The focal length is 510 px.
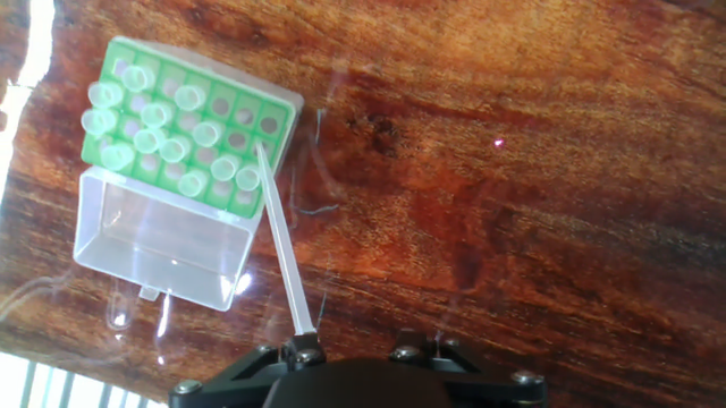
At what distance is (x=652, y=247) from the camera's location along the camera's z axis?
1.712 feet

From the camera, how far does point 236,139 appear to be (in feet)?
1.14

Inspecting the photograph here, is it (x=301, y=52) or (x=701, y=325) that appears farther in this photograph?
(x=701, y=325)

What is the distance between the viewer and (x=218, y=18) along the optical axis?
45.5cm

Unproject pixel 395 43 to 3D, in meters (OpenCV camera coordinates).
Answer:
(0.026, -0.141, 0.464)

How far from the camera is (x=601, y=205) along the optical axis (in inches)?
20.04

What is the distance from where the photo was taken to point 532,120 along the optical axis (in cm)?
48.5

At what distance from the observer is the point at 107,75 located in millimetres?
330

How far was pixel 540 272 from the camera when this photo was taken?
20.76 inches

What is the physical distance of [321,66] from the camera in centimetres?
46.8

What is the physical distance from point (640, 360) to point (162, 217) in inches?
20.09

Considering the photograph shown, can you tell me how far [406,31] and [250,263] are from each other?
271 millimetres

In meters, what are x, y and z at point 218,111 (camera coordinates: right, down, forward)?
(-0.098, -0.058, 0.342)

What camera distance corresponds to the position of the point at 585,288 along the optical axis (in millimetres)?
533

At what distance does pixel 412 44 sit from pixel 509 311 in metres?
0.29

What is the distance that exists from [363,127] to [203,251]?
0.18 m

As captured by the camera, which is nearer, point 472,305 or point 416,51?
point 416,51

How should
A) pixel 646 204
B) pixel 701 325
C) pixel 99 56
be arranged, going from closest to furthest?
pixel 99 56
pixel 646 204
pixel 701 325

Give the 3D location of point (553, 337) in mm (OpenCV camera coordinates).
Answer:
(198, 147, 548)

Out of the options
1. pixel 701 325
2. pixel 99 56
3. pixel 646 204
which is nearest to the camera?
pixel 99 56

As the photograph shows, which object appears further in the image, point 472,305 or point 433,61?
point 472,305

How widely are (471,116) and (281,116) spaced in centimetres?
20.8

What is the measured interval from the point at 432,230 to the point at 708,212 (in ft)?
0.90
